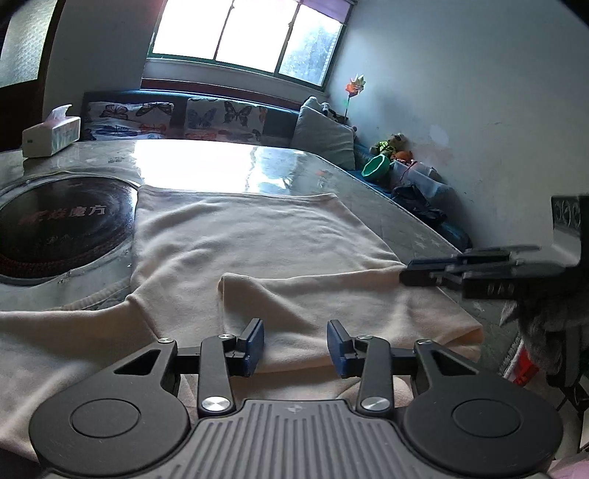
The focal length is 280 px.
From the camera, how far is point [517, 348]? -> 0.25 m
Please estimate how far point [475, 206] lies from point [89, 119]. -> 2.69 m
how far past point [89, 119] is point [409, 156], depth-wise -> 0.92 m
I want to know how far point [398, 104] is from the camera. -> 2.10 m
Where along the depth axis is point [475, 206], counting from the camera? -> 1.71 m
